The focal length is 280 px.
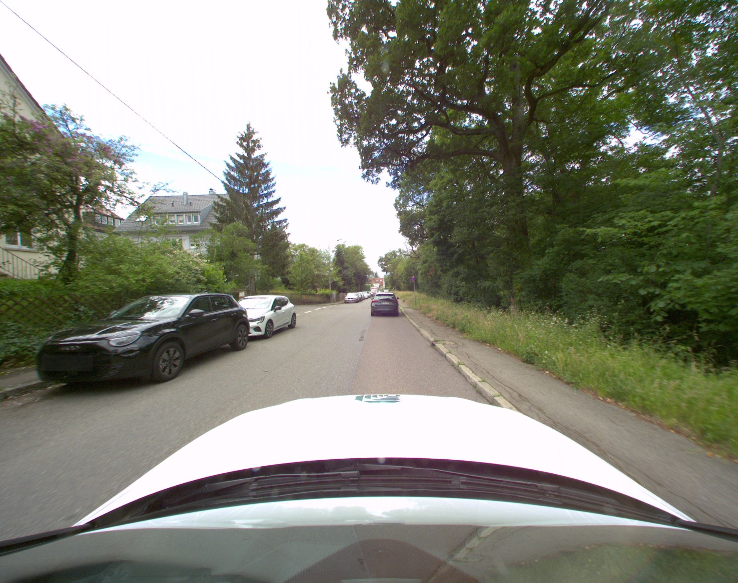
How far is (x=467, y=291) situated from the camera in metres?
22.8

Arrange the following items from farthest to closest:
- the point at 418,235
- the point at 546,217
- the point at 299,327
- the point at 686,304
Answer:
the point at 418,235, the point at 546,217, the point at 299,327, the point at 686,304

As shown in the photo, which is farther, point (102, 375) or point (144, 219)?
point (144, 219)

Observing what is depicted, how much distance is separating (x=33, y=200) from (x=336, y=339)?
7.83 metres

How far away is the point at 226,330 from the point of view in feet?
22.0

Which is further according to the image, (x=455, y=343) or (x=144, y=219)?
(x=144, y=219)

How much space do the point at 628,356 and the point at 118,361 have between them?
8472mm

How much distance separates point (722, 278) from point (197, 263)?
13656 mm

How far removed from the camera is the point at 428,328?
10.6 meters

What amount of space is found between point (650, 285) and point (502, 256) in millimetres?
6367

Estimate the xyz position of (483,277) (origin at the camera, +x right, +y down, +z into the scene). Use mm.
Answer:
(7091, -814, 17941)

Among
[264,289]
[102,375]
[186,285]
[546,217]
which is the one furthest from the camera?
[264,289]

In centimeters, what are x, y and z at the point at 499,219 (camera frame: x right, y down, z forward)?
(510, -283, 1123)

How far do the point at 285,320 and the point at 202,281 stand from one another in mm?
4263

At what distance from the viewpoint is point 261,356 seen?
6617 mm

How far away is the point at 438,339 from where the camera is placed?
8061 mm

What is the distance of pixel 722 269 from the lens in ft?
16.2

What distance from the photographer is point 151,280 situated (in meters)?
9.33

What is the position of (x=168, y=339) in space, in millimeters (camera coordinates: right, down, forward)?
(-3679, 880, 4934)

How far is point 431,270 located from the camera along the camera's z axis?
39.9m

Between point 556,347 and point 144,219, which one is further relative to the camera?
point 144,219

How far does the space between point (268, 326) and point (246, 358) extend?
301 centimetres

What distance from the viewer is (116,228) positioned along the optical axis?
7.86 meters
